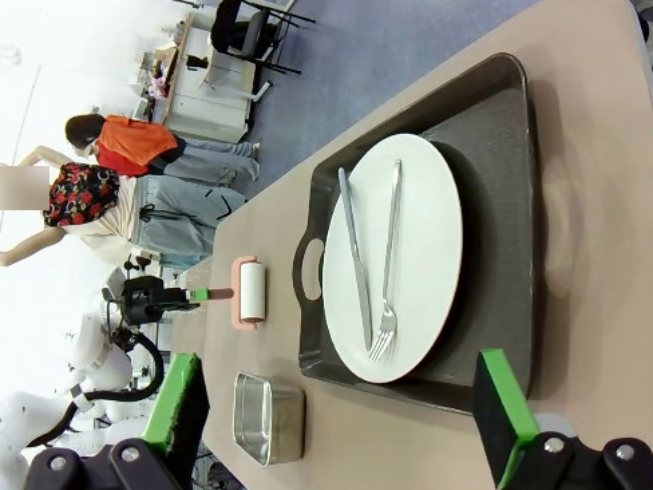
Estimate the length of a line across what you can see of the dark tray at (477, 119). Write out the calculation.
True size ≈ 29.7 cm
Edges: (415, 103), (415, 400)
Size in pixels = 400 - 103 = 297 px
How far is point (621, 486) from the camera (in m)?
0.080
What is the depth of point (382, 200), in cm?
53.6
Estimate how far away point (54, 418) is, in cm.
75.6
